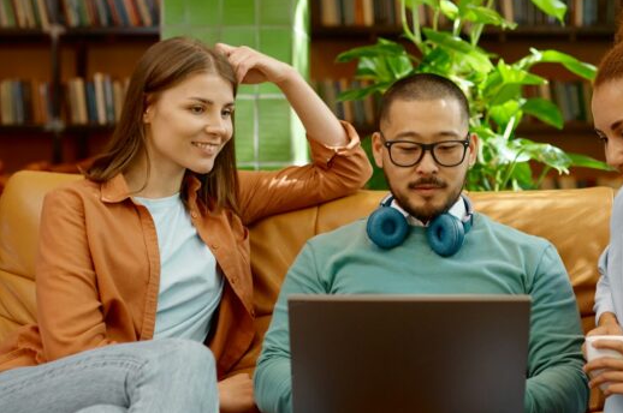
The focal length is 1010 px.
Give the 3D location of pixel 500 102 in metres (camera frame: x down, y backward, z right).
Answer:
(-0.29, -2.82, 0.53)

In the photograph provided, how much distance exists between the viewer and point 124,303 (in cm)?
179

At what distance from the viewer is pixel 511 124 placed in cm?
283

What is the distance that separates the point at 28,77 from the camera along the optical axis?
598 centimetres

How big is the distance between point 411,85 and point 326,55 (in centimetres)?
395

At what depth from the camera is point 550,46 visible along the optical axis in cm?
537

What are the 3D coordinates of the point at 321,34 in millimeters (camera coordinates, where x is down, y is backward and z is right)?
(-928, -5486, 59)

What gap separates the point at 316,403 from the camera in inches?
53.2

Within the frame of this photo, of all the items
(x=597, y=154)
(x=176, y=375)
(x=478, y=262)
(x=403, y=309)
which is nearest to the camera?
(x=403, y=309)

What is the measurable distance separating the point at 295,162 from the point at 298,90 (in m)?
1.36

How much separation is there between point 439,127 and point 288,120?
5.44 feet

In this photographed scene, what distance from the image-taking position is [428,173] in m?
1.78

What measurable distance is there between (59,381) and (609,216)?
1.06m

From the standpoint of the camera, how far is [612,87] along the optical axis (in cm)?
151

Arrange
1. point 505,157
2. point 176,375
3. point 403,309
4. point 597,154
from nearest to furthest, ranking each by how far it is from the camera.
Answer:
point 403,309
point 176,375
point 505,157
point 597,154

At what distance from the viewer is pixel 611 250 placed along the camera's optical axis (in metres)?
1.62

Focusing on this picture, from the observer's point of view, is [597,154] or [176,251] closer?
[176,251]

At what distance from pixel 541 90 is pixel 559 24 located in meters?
0.36

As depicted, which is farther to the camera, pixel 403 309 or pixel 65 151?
pixel 65 151

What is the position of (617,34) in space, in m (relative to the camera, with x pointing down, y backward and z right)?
(-0.28, -1.63, 0.50)

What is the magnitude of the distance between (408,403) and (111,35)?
4.68 metres

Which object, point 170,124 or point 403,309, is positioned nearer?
point 403,309

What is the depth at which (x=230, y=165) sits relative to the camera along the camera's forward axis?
77.5 inches
